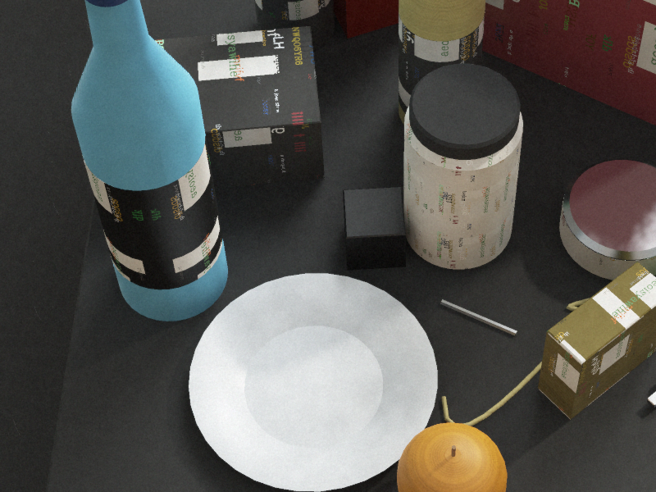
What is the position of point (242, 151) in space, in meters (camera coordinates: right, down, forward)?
(-0.060, -0.066, 1.056)

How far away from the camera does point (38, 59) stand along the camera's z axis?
218.9 centimetres

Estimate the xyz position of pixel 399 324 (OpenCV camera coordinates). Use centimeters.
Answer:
(4.8, 5.2, 100.4)

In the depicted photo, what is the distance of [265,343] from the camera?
1.009 m

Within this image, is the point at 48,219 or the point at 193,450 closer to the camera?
the point at 193,450

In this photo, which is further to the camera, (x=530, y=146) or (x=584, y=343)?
(x=530, y=146)

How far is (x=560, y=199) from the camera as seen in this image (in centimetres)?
107.2

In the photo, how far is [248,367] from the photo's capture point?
100.0 centimetres

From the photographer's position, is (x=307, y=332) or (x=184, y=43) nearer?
(x=307, y=332)

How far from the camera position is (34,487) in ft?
5.921

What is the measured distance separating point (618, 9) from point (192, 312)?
0.359 m

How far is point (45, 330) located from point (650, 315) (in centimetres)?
113.9

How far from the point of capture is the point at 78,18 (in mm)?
2232

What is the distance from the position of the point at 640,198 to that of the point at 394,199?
0.168 m

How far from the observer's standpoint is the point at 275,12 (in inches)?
44.18

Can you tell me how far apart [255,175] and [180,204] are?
16.0 cm

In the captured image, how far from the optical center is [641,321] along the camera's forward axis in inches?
36.88
